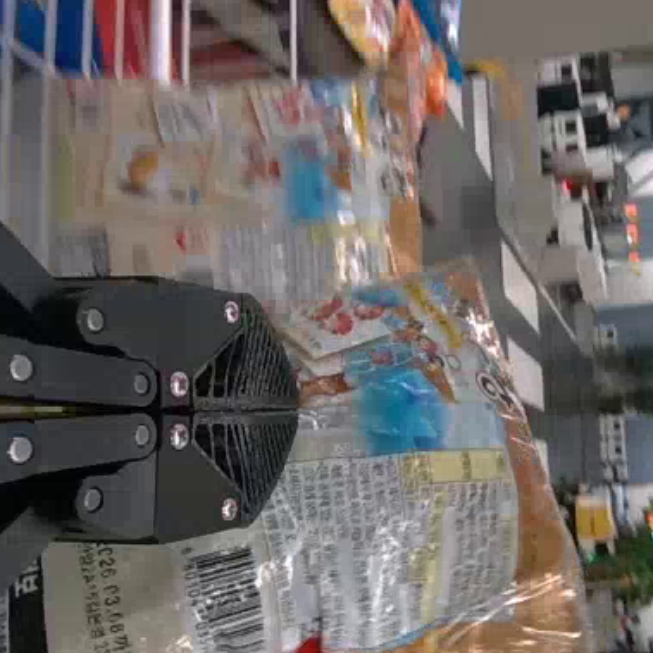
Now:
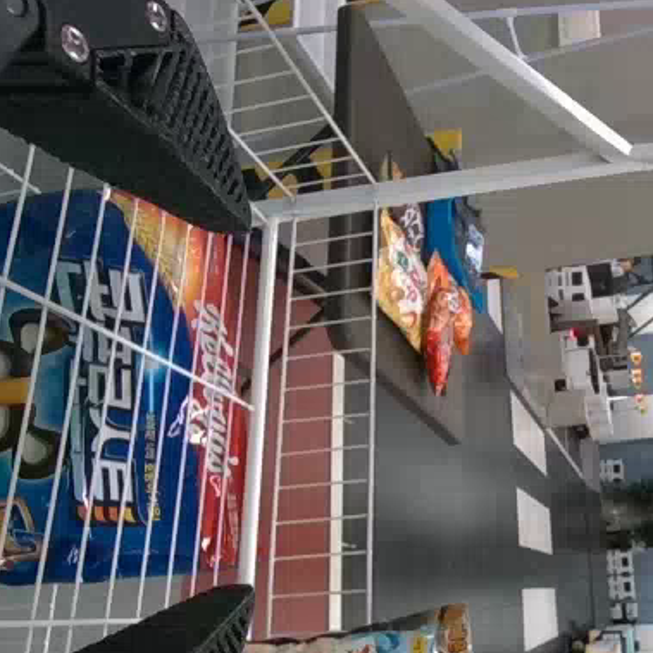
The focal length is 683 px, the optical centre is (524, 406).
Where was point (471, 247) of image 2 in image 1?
[447, 6]
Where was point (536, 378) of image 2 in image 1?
[527, 229]
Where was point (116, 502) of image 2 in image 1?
out of view
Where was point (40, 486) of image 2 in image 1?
out of view
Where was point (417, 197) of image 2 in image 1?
out of view
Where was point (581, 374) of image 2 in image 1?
[574, 229]
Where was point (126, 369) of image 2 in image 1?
out of view
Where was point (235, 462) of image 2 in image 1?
out of view
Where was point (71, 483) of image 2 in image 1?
out of view
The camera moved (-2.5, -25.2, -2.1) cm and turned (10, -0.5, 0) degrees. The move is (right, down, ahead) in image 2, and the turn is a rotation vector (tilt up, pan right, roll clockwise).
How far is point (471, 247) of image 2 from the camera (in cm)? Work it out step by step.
Match in image 1: (447, 6)
Lens distortion: small
With the camera's turn undone = (447, 6) rotated by (-10, 0.5, 0) degrees = (459, 153)
Disparity in y = 153 - 247 = -94 px
Pixels from centre = 153 - 406 = -253 px
Depth = (focal length · move down - pixels from centre · move ahead) / disparity = (683 · (-25.2) - (-253) · (-2.1)) / (-94) = (-17211.6 - 531.3) / (-94) = -17742.9 / (-94) = 188.8 cm
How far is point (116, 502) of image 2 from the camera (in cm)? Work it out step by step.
Match in image 1: out of view, so can't triangulate
Estimated depth ≈ 45.1 cm
